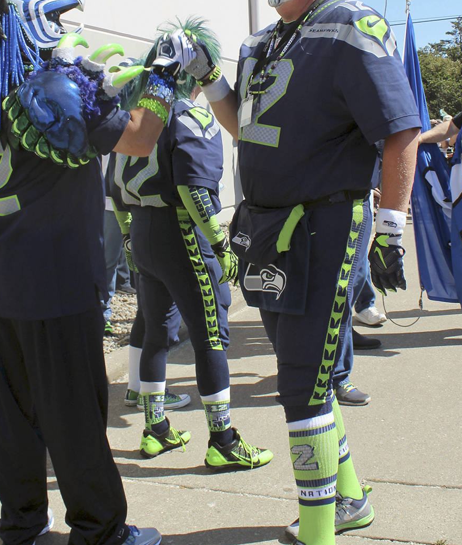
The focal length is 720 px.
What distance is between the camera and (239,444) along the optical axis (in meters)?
3.40

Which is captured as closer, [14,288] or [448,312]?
[14,288]

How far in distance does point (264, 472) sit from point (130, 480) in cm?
63

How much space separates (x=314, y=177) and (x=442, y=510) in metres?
1.48

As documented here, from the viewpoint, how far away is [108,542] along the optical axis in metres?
2.62

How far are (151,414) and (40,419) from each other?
1.15 metres

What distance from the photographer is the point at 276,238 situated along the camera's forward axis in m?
2.44

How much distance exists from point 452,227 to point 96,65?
4.00m

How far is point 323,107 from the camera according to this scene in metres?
2.36

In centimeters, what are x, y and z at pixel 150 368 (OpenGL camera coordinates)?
(-41, -48, -364)

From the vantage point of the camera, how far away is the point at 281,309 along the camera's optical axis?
2420mm

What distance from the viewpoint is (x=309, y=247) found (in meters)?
2.40

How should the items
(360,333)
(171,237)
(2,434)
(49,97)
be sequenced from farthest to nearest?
(360,333), (171,237), (2,434), (49,97)

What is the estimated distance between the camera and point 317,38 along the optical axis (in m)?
2.38

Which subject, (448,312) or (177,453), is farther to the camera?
(448,312)

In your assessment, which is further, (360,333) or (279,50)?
(360,333)

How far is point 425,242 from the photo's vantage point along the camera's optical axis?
5646 mm

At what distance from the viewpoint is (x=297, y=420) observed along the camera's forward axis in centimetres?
243

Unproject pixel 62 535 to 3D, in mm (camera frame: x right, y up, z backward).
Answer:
(-675, -1051, -2872)

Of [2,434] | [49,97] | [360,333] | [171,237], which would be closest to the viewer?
[49,97]

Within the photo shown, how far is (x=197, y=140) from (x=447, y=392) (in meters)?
2.23

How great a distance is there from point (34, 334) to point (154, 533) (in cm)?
91

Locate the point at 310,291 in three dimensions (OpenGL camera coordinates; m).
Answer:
(0.27, -0.06, -2.40)
